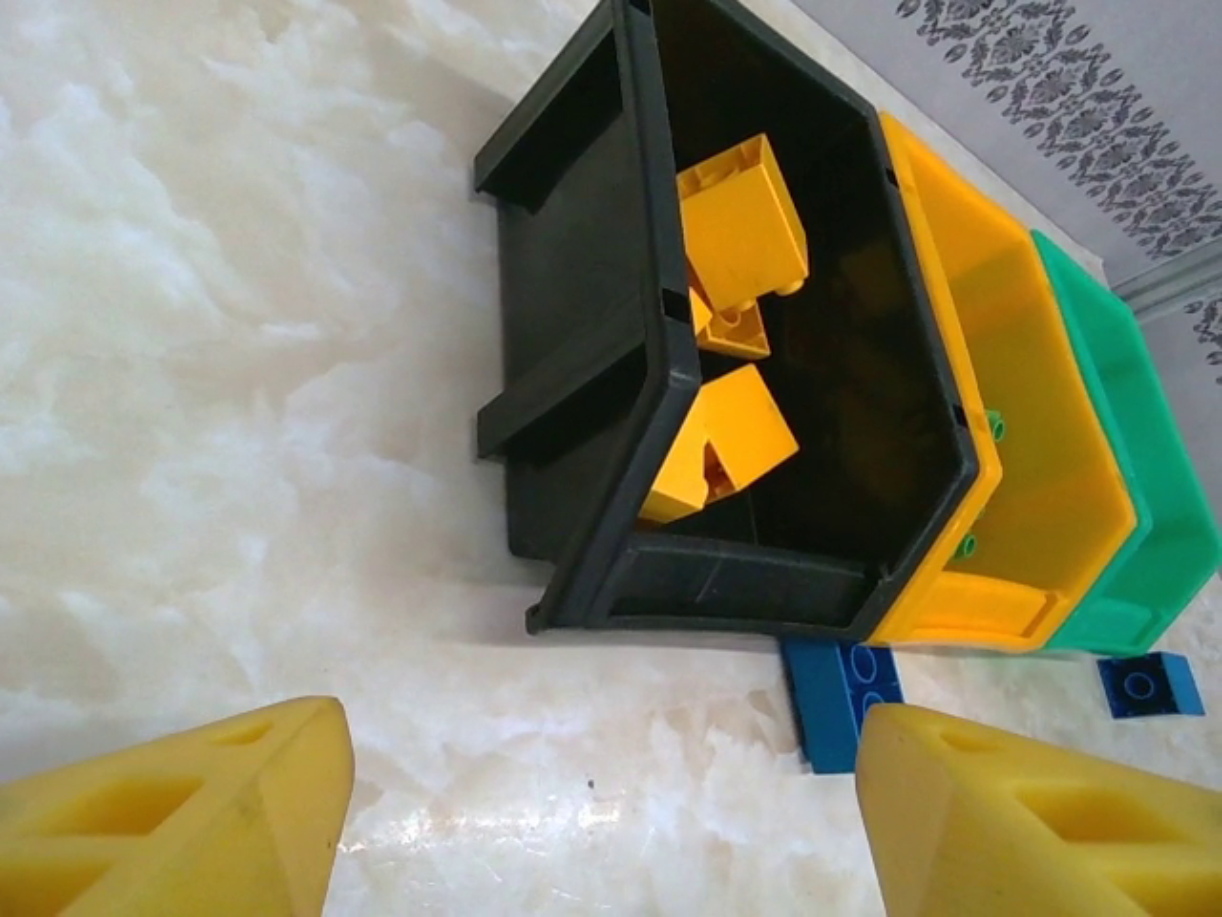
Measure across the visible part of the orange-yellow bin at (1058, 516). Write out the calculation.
Actual span ≈ 18.2 cm
Opposite edges: (1001, 648), (1011, 216)
Span in the image = √((1011 − 1001)² + (648 − 216)²) = 432 px
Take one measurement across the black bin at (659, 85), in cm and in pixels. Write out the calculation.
Actual span ≈ 13.0 cm
Opposite edges: (502, 320), (931, 317)
Span in the image = √((931 − 502)² + (320 − 317)²) = 429 px
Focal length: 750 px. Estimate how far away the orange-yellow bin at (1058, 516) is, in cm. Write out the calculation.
Distance from the camera = focal length × actual span ÷ span in the image = 750 × 18.2 ÷ 432 = 31.6 cm
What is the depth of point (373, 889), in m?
0.152
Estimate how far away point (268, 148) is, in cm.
19.8
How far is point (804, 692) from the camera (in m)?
0.243
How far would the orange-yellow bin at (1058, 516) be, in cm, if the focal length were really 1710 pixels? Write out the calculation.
Distance from the camera = focal length × actual span ÷ span in the image = 1710 × 18.2 ÷ 432 = 72.0 cm
